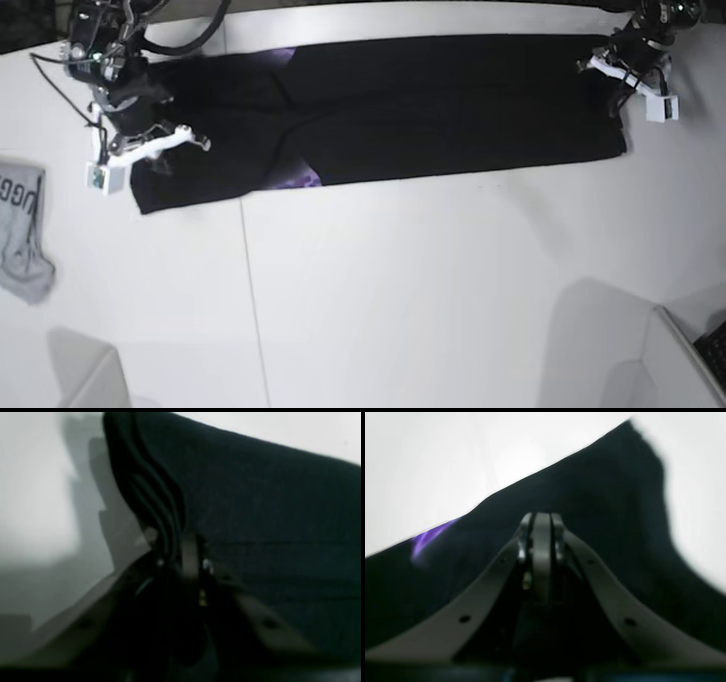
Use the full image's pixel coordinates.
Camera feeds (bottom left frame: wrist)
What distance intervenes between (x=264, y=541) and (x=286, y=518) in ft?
0.082

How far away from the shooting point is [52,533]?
0.110 meters

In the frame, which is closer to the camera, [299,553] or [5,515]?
[5,515]

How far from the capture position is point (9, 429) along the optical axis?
0.346 feet

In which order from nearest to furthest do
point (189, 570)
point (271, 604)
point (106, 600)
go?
point (106, 600)
point (189, 570)
point (271, 604)

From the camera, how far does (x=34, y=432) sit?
0.108 metres

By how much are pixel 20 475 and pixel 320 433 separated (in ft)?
0.712

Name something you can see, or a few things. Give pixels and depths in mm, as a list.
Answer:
- black t-shirt (291, 535): 148 mm

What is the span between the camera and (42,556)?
108 millimetres

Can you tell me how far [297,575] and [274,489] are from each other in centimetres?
6.4

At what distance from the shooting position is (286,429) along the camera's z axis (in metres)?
0.160

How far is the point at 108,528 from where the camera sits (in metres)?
0.118

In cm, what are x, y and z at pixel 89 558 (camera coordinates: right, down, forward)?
(-5.1, 0.6, 11.5)

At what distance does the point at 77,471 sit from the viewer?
0.374 feet

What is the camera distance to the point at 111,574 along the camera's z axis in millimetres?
117

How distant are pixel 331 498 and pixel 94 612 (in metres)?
0.181

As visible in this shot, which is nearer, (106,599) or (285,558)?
(106,599)

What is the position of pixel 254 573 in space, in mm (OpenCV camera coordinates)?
(51, 18, 139)
